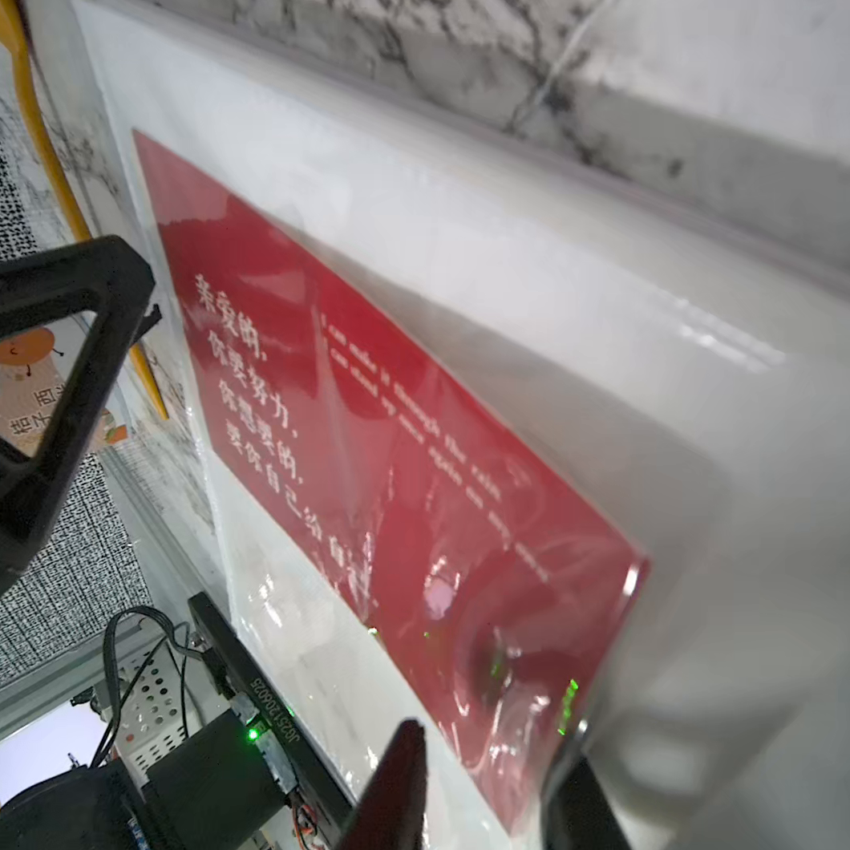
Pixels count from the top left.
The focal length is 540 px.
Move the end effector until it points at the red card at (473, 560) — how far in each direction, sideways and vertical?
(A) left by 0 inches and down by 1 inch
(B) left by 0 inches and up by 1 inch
(B)

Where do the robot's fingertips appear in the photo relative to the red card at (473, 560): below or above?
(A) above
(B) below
(B)

